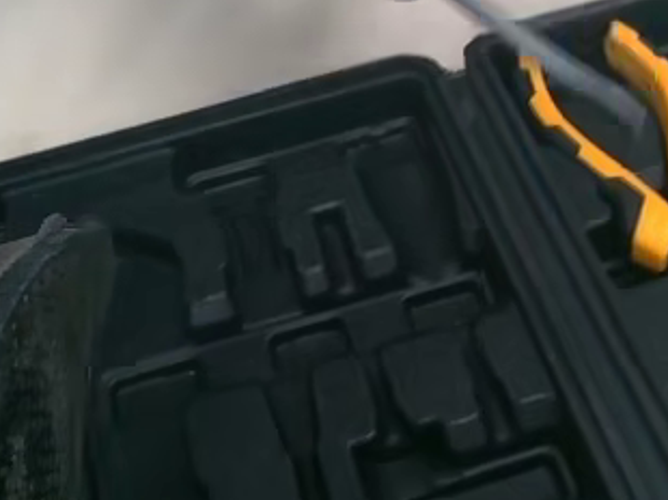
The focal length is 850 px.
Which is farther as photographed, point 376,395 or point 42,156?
point 42,156

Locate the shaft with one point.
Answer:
(518, 39)

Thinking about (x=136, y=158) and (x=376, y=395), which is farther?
(x=136, y=158)

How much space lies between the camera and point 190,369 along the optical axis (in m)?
0.25

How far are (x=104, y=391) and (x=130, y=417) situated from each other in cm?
1.2

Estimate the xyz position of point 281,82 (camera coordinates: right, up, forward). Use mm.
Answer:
(-21, 67, 336)

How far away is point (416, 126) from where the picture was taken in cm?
29.0

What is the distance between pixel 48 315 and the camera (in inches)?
3.09

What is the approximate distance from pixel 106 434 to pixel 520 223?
135 mm

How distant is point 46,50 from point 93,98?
0.04 m

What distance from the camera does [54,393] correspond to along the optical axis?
7.8cm

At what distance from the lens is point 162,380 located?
0.829 feet

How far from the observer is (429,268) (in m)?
0.26

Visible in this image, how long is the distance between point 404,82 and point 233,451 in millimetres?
140

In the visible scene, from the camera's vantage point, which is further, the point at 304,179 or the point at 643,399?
the point at 304,179

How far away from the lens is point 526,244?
0.25 metres

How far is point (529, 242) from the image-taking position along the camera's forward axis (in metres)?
0.25

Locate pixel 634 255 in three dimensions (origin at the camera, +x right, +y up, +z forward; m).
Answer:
(0.090, -0.002, 0.253)
